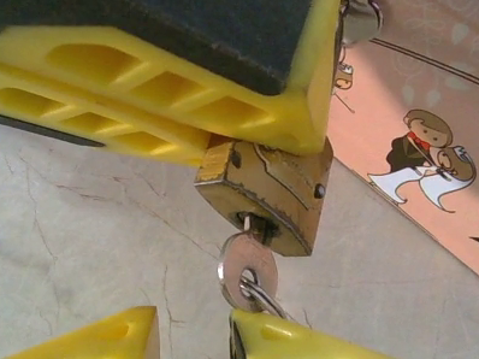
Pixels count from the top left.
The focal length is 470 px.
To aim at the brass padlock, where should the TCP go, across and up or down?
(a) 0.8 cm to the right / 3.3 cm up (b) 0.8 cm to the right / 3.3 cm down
(a)
